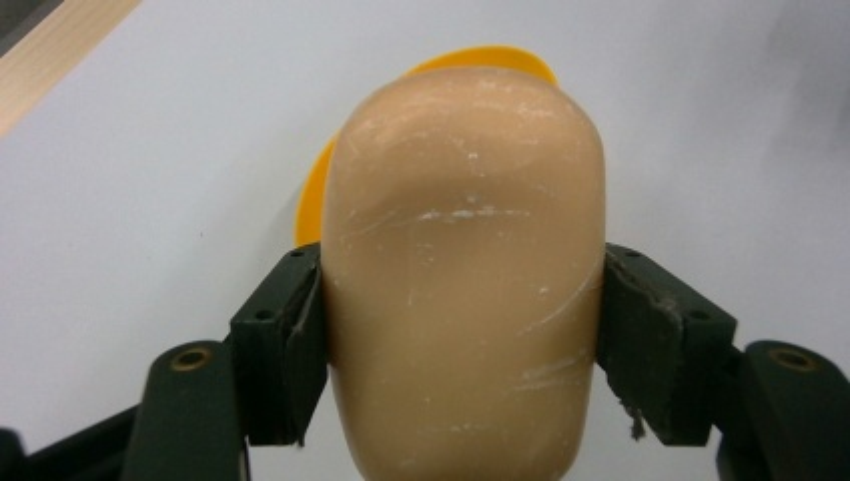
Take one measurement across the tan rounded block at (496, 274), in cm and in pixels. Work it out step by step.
True size ~ 5.4 cm
Endpoints: (325, 274), (600, 274)
Apparent size = 600 - 325 = 275 px
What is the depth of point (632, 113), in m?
0.235
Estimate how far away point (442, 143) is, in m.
0.074
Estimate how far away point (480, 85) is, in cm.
7.8
